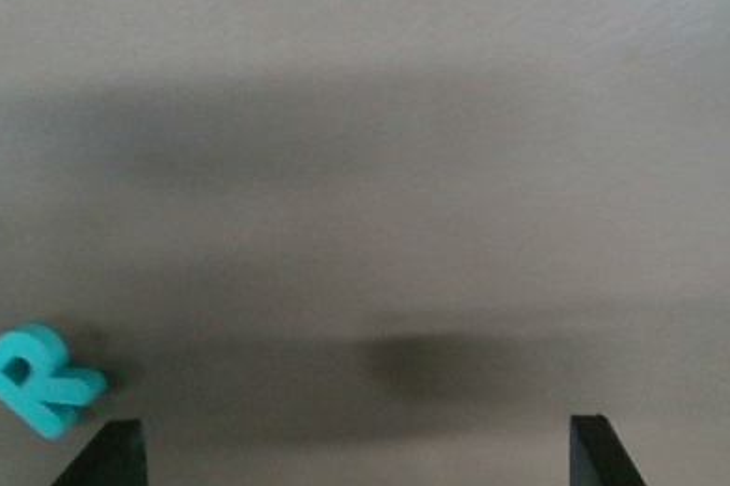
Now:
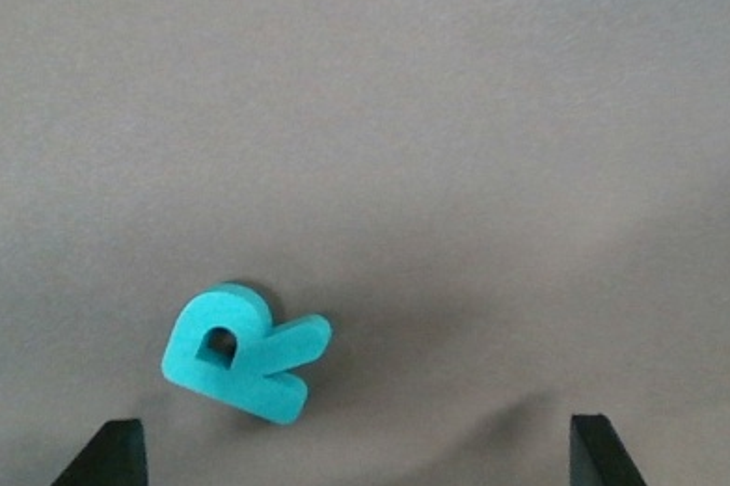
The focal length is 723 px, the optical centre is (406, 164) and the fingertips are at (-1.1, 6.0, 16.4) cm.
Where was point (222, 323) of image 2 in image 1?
[22, 355]
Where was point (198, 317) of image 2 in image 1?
[5, 346]
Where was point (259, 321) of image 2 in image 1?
[50, 361]
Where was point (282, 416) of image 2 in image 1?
[47, 432]
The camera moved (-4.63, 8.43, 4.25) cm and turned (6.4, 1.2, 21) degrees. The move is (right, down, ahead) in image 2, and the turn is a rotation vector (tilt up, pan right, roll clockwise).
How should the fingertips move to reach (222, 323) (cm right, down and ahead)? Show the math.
Same point in image 1: (22, 355)
Lens distortion: small
Corrected for the turn = (22, 355) rotated by (-6.4, -1.2, -21) degrees = (99, 583)
Disparity in y = 583 - 323 = 260 px
Pixels from centre = 583 - 164 = 419 px
Depth = (focal length * move down - pixels from centre * move ahead) / disparity = (723 * 8.43 - 419 * 4.25) / 260 = (6094.89 - 1780.75) / 260 = 4314.14 / 260 = 16.6 cm
Right of the camera = (x - centre x) * depth / focal length = (222 - 406) * 16.6 / 723 = -4.2 cm
Down from the camera = (y - centre y) * depth / focal length = (323 - 164) * 16.6 / 723 = 3.7 cm
Offset = (right, down, depth) - fingertips = (-4.2, 3.7, 16.6) - (-1.1, 6.0, 16.4) = (-3.1, -2.3, 0.2) cm
Between the fingers? no
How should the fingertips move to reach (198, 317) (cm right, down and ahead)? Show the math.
Same point in image 1: (5, 346)
Lens distortion: small
Corrected for the turn = (5, 346) rotated by (-6.4, -1.2, -21) degrees = (79, 580)
Disparity in y = 580 - 317 = 263 px
Pixels from centre = 580 - 164 = 416 px
Depth = (focal length * move down - pixels from centre * move ahead) / disparity = (723 * 8.43 - 416 * 4.25) / 263 = (6094.89 - 1768) / 263 = 4326.89 / 263 = 16.5 cm
Right of the camera = (x - centre x) * depth / focal length = (198 - 406) * 16.5 / 723 = -4.7 cm
Down from the camera = (y - centre y) * depth / focal length = (317 - 164) * 16.5 / 723 = 3.5 cm
Offset = (right, down, depth) - fingertips = (-4.7, 3.5, 16.5) - (-1.1, 6.0, 16.4) = (-3.6, -2.5, 0.1) cm
Between the fingers? no
